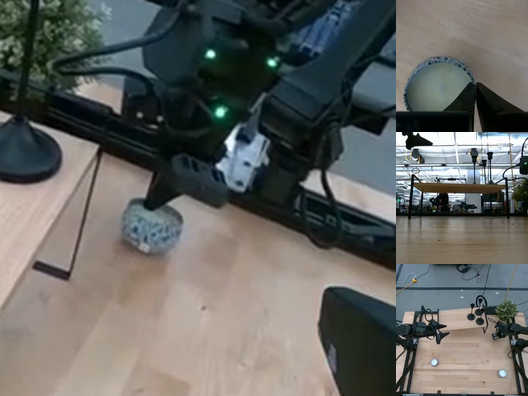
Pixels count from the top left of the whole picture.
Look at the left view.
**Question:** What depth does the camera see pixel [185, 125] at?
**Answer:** 51.6 cm, roughly.

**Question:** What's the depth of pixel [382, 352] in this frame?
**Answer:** Looks like 9.2 cm.

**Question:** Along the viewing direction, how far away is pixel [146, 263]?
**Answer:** 57.7 cm.

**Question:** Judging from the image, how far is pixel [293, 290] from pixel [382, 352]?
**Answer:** It comes to 53.5 cm.

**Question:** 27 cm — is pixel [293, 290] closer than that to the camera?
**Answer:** No

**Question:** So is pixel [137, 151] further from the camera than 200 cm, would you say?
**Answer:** No

